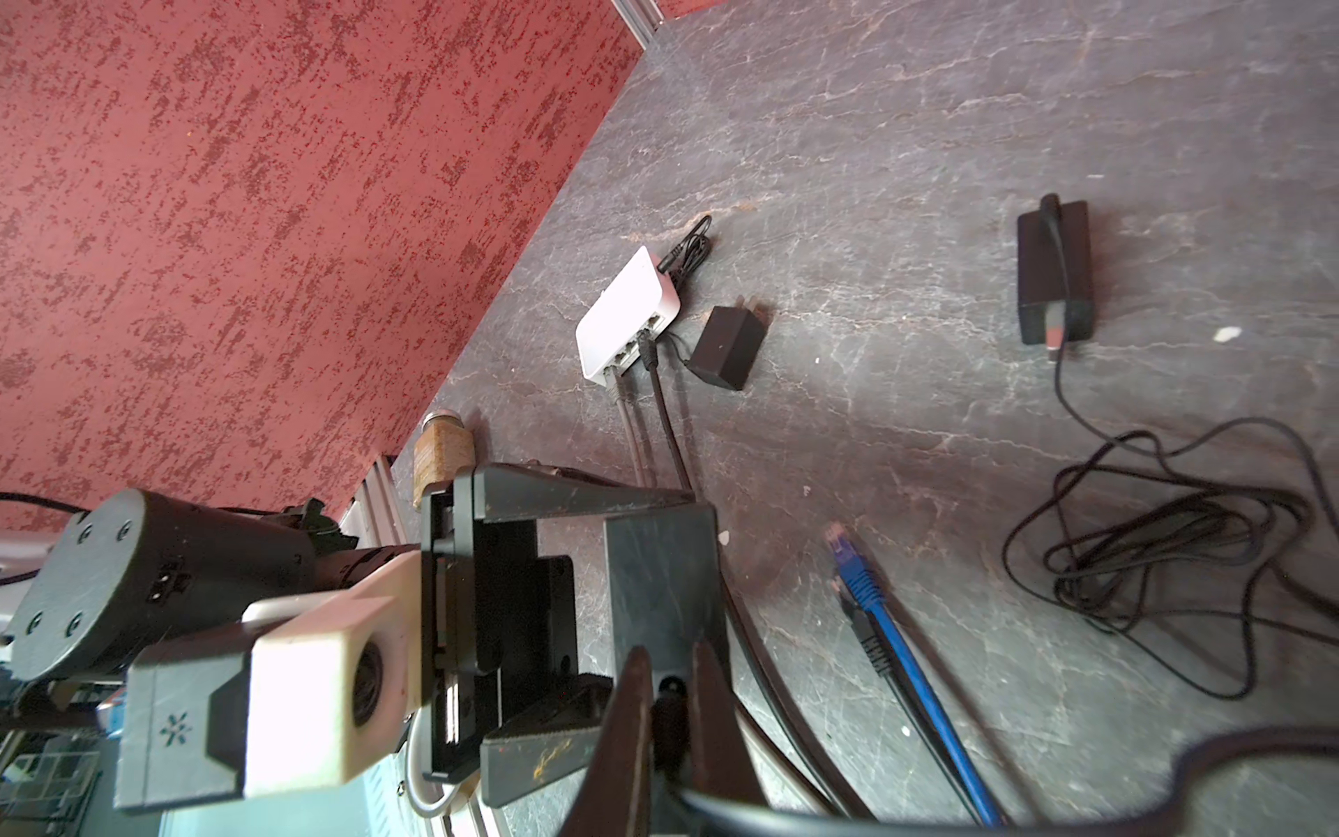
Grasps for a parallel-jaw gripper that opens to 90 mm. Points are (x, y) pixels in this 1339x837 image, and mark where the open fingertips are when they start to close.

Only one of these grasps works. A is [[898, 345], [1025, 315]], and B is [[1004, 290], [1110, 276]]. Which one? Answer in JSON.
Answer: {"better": "B", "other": "finger_hits_object"}

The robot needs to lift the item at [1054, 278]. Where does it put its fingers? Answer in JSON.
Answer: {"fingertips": [[994, 294], [1124, 275]]}

